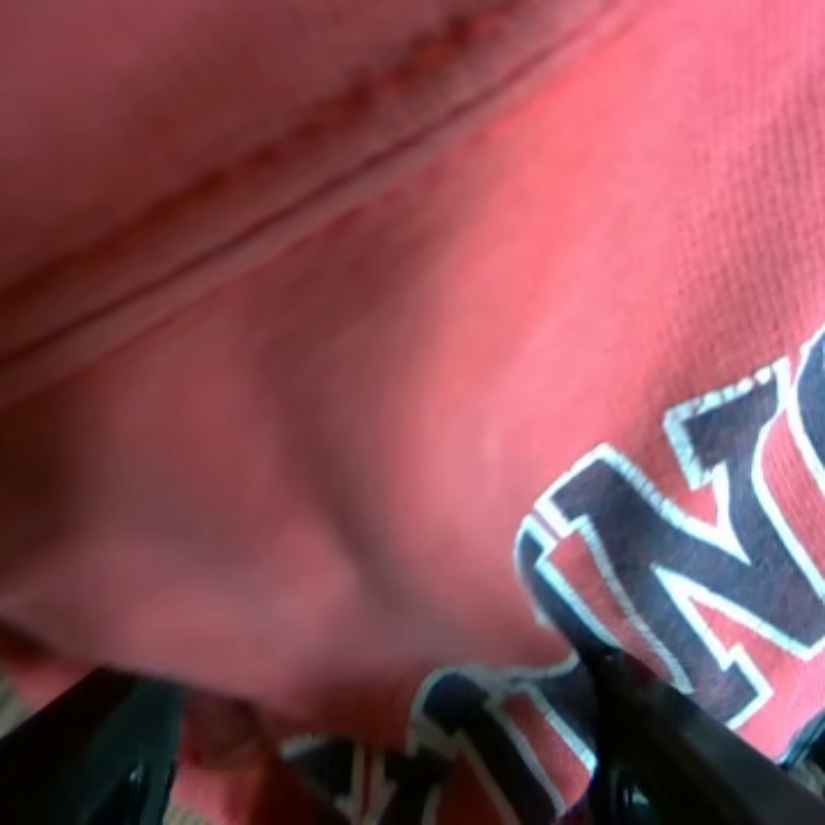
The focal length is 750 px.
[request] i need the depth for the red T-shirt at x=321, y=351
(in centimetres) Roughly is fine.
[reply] ~8 centimetres
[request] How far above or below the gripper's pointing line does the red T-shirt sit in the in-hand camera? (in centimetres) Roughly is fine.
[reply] Up: 4 centimetres
